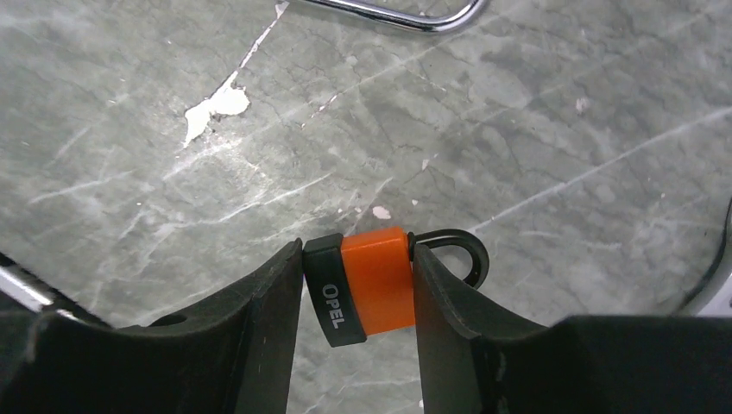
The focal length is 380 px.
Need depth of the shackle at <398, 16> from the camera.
5.7 inches
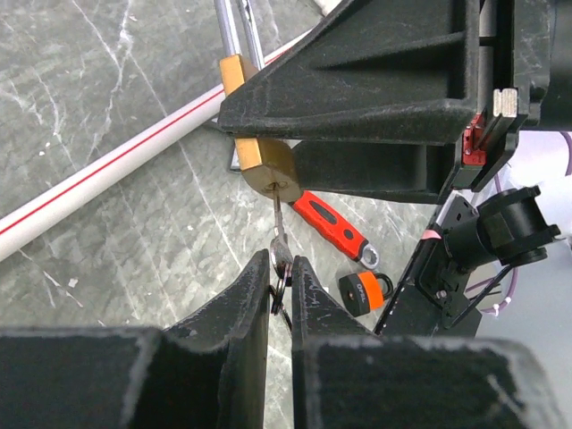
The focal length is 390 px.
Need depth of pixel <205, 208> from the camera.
15.7 inches
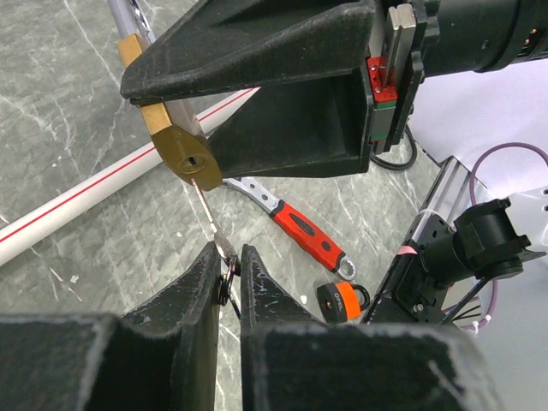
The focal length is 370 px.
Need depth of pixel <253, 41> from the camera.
4.6 inches
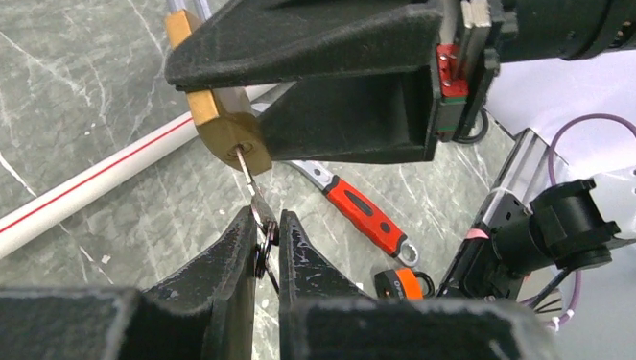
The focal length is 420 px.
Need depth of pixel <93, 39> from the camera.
16.3 inches
